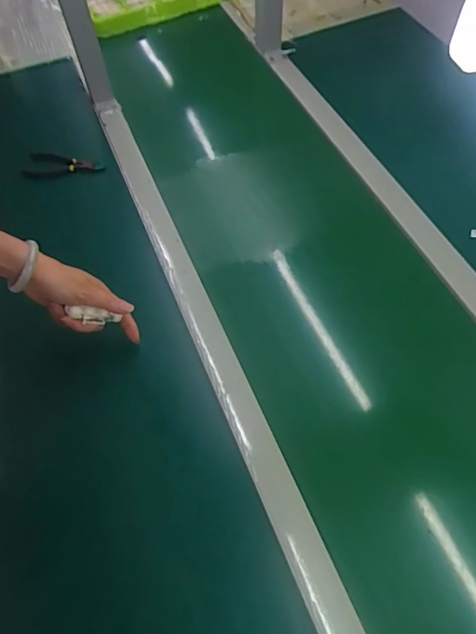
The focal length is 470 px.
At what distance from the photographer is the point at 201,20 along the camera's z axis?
3.390 feet

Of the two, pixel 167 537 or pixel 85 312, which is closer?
pixel 167 537

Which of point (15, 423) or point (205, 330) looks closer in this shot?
point (15, 423)

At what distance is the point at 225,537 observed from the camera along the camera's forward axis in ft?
1.556

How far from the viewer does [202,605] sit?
1.464ft

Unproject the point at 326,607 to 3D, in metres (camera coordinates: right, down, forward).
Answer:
(0.084, 0.274, 0.435)

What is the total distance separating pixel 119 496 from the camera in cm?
50.0

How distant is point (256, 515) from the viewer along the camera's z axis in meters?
0.481

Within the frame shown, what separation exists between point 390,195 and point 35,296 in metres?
0.522

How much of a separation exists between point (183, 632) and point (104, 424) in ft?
0.736

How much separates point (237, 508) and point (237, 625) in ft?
0.340

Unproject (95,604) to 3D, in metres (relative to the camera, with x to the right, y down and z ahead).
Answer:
(-0.136, 0.274, 0.442)

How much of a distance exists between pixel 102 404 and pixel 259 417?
0.598 feet

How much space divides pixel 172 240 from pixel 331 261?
275 mm

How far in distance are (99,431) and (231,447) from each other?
0.498 ft

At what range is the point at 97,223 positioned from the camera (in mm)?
698

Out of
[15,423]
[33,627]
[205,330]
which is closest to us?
[33,627]

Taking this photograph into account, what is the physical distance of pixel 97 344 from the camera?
1.842 ft

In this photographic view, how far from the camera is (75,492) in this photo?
0.495 meters

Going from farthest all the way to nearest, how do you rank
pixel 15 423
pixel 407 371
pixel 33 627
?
pixel 407 371 → pixel 15 423 → pixel 33 627

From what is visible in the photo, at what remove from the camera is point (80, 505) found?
489 millimetres

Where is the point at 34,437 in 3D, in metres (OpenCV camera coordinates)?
(-0.221, 0.131, 0.506)

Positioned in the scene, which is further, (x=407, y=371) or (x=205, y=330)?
(x=407, y=371)
